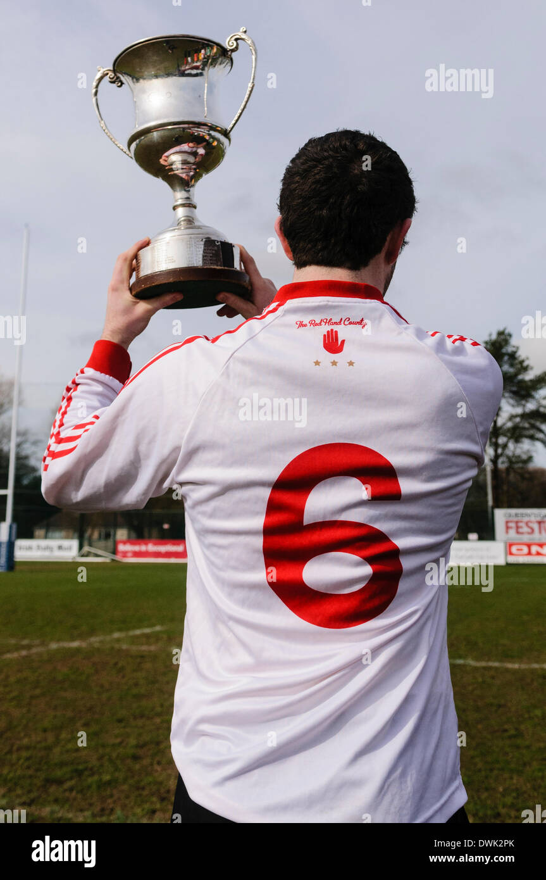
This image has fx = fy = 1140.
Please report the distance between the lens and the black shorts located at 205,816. 172.6 cm
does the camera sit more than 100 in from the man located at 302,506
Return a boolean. false
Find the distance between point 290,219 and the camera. 183.8 cm
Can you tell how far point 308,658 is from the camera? 170.9 cm
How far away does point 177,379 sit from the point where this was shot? 175.0 cm
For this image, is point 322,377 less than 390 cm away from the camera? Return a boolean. true
